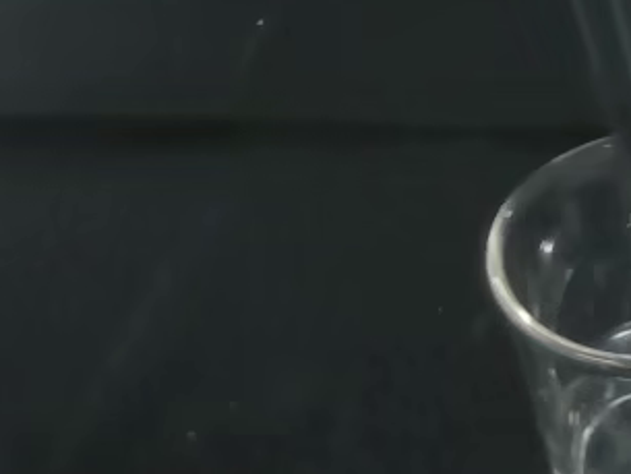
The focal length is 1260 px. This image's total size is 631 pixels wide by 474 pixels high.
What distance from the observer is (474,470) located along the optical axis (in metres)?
0.356

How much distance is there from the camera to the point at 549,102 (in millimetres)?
455

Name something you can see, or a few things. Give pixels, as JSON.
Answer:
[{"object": "thin glass rod", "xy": [603, 5]}]

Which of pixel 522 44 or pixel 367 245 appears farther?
pixel 522 44

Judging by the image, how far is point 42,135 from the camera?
1.748ft

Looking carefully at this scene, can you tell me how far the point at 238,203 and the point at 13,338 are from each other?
0.095 meters

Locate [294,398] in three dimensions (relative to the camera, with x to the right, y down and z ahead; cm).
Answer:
(-0.6, 5.0, 39.2)

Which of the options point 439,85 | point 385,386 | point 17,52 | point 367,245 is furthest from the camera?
point 17,52

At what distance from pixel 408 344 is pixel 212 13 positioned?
0.748ft

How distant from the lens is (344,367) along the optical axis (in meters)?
0.395

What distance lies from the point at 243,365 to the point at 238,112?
13.3cm

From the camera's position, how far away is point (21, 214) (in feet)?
1.630

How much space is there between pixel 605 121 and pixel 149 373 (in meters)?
0.177

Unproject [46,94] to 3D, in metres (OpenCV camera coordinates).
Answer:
(-0.120, -0.064, 0.554)

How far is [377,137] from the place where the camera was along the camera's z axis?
468 millimetres

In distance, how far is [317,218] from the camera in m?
0.447

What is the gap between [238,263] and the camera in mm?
441

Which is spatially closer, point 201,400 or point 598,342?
point 598,342
